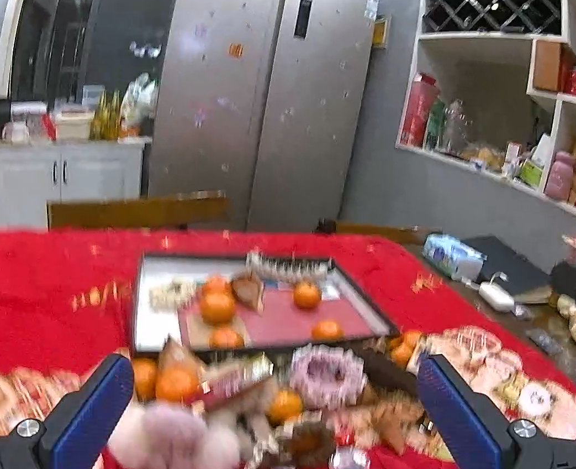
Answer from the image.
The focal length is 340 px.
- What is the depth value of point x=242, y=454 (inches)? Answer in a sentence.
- Point x=242, y=454 is at a depth of 8.7 in.
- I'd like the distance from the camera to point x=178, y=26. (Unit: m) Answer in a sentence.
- From the viewpoint of this photo, point x=178, y=26 is 1.087 m away.
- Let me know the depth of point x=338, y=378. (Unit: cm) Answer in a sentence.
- Relative to the camera, point x=338, y=378 sits at a depth of 30.7 cm.
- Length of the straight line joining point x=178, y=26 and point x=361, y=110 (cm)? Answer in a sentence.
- The distance of point x=178, y=26 from point x=361, y=110 is about 94.4 cm.
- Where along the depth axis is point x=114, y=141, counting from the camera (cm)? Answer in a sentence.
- Seen from the camera, point x=114, y=141 lies at a depth of 154.8 cm.
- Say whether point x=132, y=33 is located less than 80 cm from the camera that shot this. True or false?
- false
